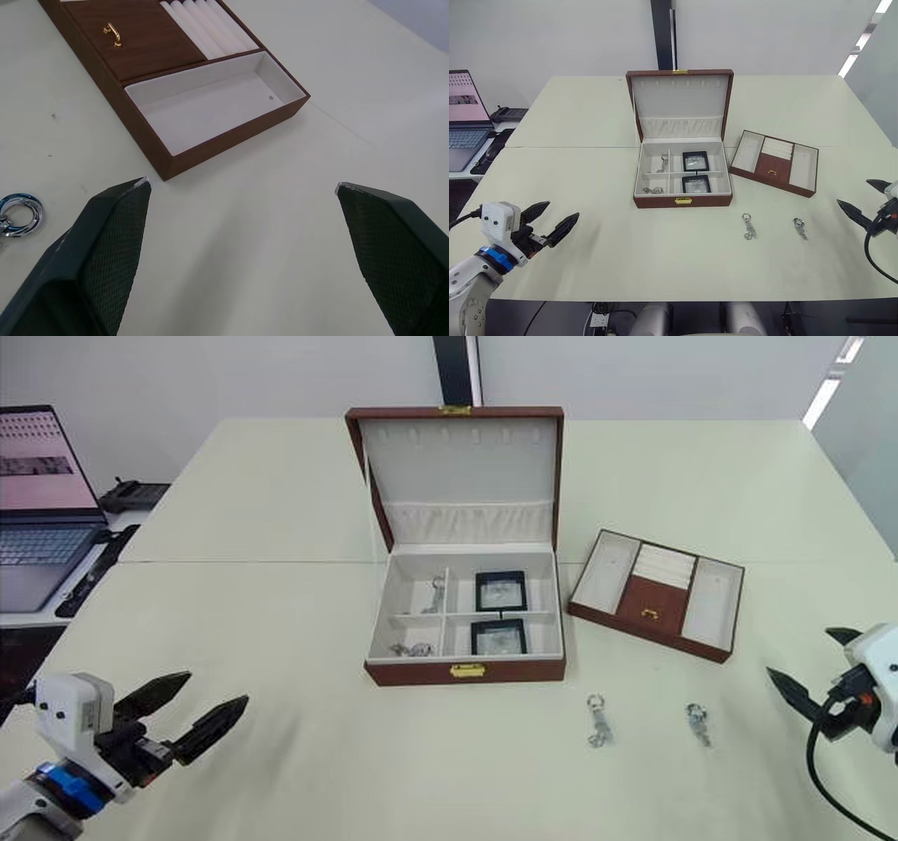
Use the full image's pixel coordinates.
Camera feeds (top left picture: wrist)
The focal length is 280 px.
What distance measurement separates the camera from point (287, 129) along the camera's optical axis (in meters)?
0.233

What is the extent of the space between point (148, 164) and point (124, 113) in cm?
3.7

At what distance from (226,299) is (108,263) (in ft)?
0.334

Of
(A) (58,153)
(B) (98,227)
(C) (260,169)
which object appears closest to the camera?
(B) (98,227)

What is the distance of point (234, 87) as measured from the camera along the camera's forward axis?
242mm

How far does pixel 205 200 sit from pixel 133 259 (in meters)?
0.093

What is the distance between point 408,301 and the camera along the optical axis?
6.5 centimetres

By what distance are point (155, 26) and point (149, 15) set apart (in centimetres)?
1.3

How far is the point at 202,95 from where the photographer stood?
223 millimetres

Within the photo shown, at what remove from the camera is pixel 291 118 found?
24.1 cm

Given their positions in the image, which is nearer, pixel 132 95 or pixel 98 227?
pixel 98 227

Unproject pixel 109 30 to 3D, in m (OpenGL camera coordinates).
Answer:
(-0.081, 0.095, -0.191)

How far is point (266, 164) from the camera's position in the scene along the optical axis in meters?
0.206

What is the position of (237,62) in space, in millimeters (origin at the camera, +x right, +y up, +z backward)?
(12, 91, -241)

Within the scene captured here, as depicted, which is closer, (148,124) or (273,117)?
(148,124)

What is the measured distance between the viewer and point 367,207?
8.2cm

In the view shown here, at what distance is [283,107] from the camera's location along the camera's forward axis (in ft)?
0.715
